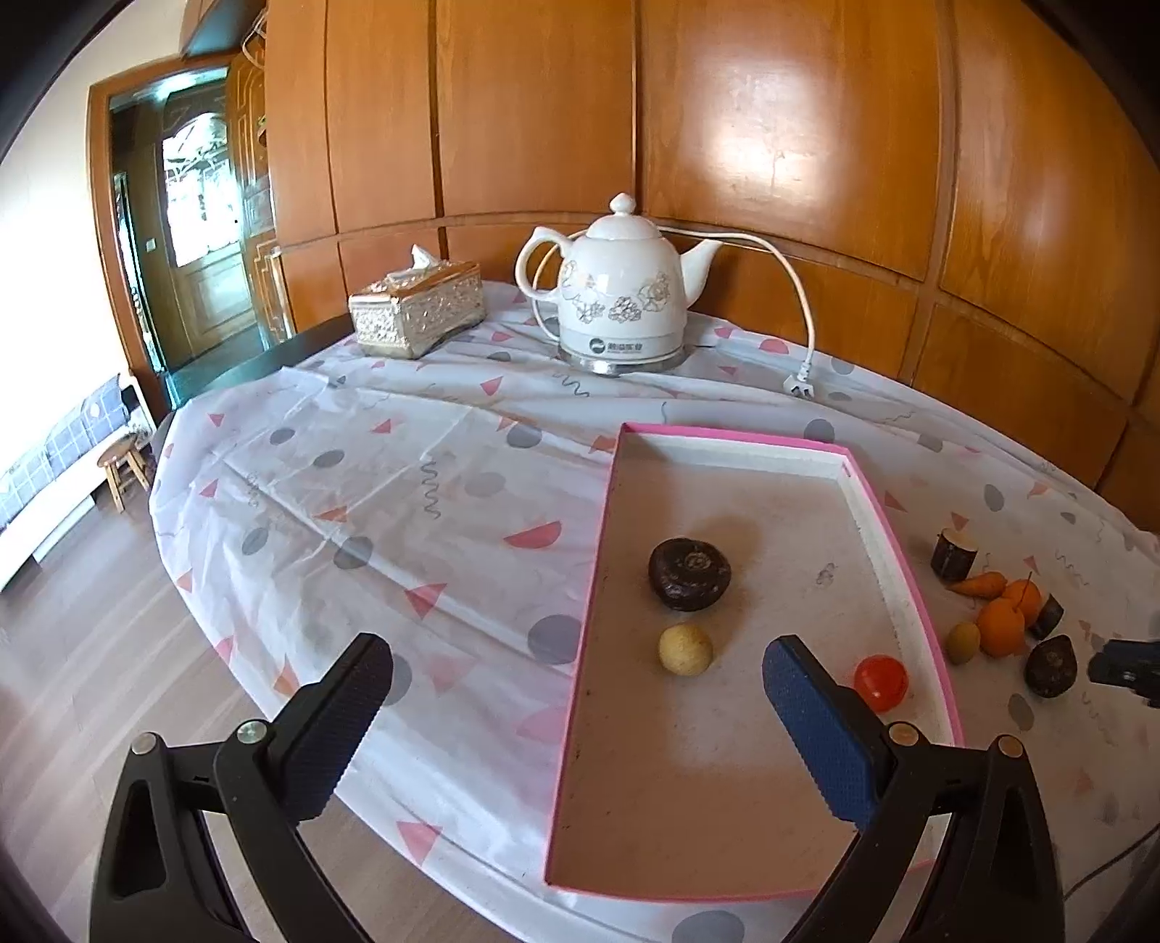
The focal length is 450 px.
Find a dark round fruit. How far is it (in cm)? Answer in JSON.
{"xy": [689, 574], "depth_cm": 22.7}
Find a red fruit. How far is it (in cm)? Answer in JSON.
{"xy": [879, 682], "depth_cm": 17.0}
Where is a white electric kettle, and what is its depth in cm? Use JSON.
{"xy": [624, 294], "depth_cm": 41.8}
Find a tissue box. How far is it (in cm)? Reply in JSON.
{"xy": [417, 309], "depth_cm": 51.2}
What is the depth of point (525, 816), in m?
0.16
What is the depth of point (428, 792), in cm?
17.0
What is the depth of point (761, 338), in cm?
49.3
